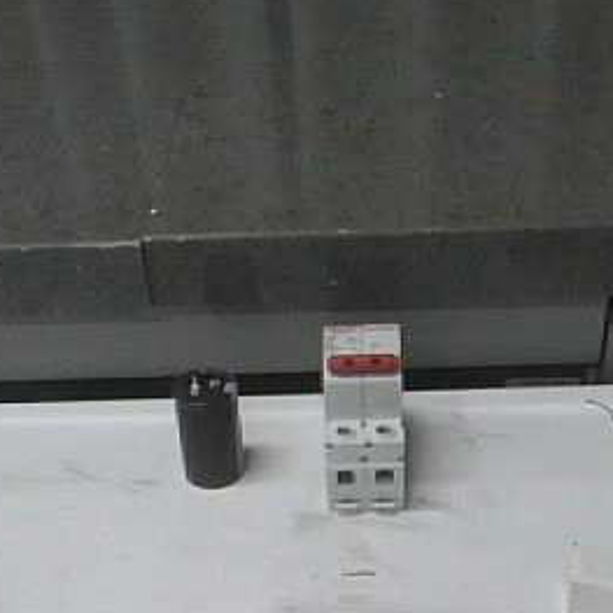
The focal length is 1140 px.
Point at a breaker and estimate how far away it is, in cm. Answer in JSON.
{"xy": [360, 355], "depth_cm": 49.9}
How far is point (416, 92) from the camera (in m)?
0.667
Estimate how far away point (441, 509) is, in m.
0.527
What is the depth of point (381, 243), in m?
0.541
